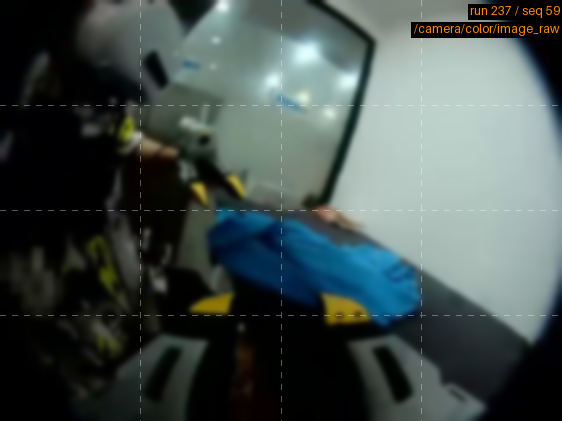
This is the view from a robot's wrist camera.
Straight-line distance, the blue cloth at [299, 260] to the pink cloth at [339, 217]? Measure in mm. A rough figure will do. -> 616 millimeters
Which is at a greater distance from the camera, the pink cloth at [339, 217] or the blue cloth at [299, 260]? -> The pink cloth
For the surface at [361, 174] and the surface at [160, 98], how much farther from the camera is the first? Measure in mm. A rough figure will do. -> 289 millimeters
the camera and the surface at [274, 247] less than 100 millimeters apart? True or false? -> False
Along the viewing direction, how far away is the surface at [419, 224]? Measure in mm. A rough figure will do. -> 587 millimeters
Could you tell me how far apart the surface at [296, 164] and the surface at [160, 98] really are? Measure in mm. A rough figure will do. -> 848 millimeters
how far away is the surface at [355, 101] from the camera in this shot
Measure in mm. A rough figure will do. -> 1038 millimeters
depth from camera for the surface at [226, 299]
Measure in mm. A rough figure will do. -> 97 millimeters
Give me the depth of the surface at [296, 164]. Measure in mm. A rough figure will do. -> 1041 millimeters
